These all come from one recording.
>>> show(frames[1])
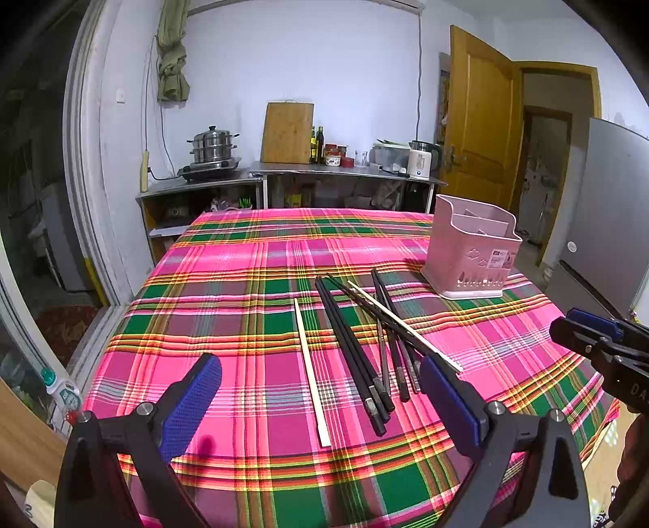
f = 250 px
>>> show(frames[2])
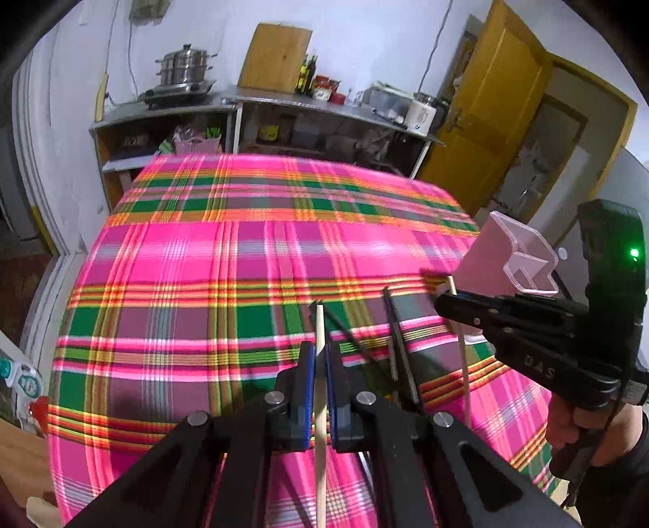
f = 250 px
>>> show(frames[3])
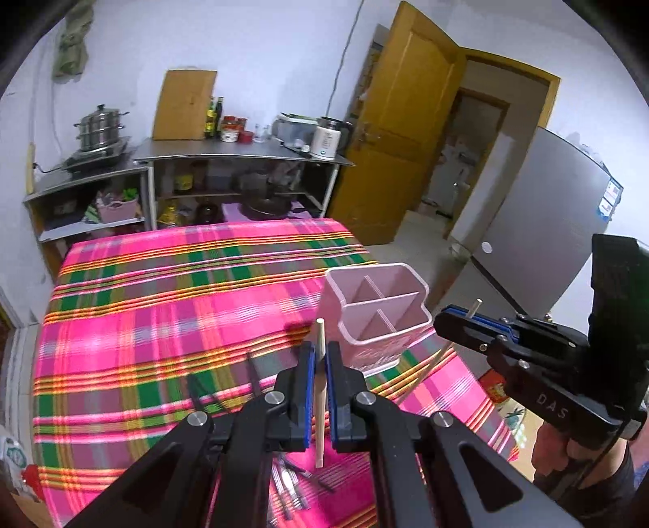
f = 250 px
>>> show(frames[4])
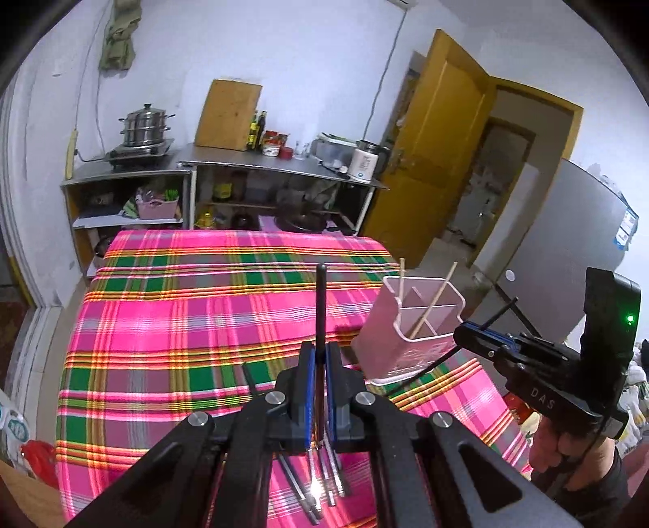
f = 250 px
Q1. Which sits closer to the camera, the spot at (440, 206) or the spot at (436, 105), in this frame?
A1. the spot at (436, 105)

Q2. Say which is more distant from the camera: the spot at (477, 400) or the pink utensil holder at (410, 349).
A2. the spot at (477, 400)

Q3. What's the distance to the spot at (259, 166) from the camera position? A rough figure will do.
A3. roughly 109 centimetres

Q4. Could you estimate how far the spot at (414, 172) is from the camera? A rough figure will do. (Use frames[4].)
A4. roughly 152 centimetres

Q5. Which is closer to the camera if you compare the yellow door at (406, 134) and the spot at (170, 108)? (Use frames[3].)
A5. the spot at (170, 108)

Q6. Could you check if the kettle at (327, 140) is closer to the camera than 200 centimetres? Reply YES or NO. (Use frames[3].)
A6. YES

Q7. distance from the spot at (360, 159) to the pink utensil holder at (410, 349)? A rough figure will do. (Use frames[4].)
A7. roughly 124 centimetres

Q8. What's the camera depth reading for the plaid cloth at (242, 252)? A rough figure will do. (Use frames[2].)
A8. roughly 29 centimetres

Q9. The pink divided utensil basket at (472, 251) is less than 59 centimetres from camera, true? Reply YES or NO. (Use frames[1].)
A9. YES

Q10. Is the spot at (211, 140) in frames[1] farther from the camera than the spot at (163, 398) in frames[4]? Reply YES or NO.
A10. YES

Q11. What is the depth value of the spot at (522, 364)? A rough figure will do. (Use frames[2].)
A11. roughly 9 centimetres

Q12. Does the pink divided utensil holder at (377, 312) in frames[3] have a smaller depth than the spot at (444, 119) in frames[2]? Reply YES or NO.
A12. YES

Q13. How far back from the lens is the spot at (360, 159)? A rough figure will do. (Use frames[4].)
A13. roughly 126 centimetres

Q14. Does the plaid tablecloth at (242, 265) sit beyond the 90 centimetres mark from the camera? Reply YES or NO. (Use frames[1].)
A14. NO

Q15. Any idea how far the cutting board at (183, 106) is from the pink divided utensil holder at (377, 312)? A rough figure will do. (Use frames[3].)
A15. roughly 149 centimetres

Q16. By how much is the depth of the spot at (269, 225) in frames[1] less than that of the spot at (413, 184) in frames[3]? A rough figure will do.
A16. 133 centimetres

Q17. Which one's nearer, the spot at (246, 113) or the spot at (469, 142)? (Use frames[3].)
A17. the spot at (246, 113)

